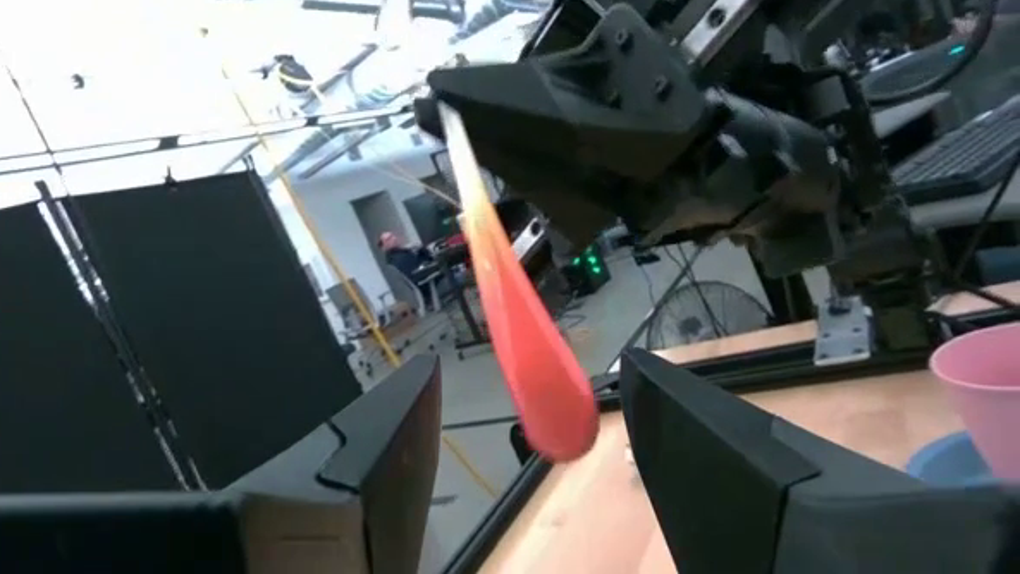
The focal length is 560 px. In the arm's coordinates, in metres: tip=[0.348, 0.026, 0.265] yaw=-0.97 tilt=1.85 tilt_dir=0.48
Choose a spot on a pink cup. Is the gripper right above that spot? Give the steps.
Pink cup: pixel (976, 361)
Spot straight below the gripper: (525, 367)
Gap right in the picture ≈ 0.271 m
Gap up in the picture ≈ 0.242 m
Picture right, in the arm's axes = (cos(yaw), sin(yaw)) = (cos(-0.97), sin(-0.97)) = (0.565, -0.825)
Picture up, in the arm's axes = (-sin(yaw), cos(yaw)) = (0.825, 0.565)
Move = gap right × picture right + gap up × picture up = 0.271 × (0.565, -0.825) + 0.242 × (0.825, 0.565) = (0.353, -0.087) m
New position = tip + move = (0.348, 0.026) + (0.353, -0.087) = (0.701, -0.061) m
Distance to move = √(0.353² + (-0.087)²) = 0.364 m
Lined up (within 0.02 m)? 0.364 ≥ 0.02, so no
